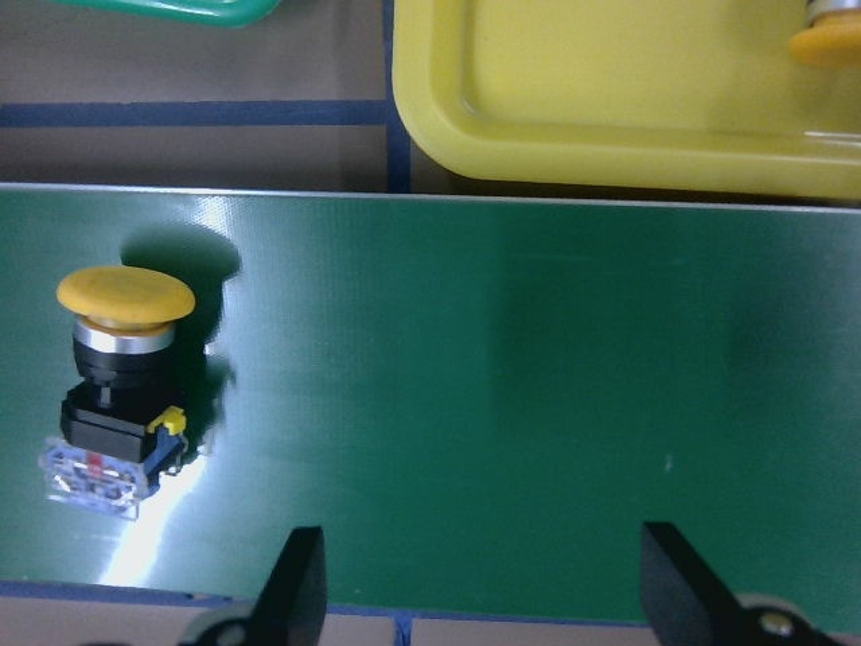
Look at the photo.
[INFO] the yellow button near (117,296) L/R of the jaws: Left.
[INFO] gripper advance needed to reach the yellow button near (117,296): 4 centimeters.
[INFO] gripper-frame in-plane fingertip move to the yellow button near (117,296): Left 11 centimeters, up 6 centimeters.
